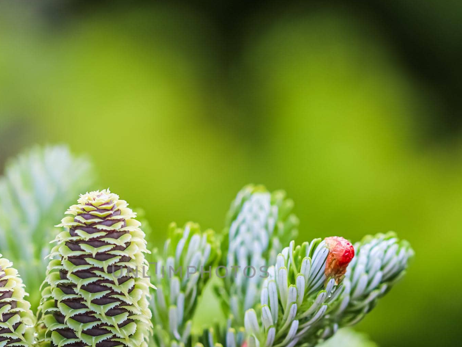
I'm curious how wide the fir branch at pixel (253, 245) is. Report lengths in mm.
Looks like 15 mm.
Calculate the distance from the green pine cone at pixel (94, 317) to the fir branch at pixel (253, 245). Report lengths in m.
approx 0.053 m
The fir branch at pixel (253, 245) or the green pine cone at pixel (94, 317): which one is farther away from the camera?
It would be the fir branch.
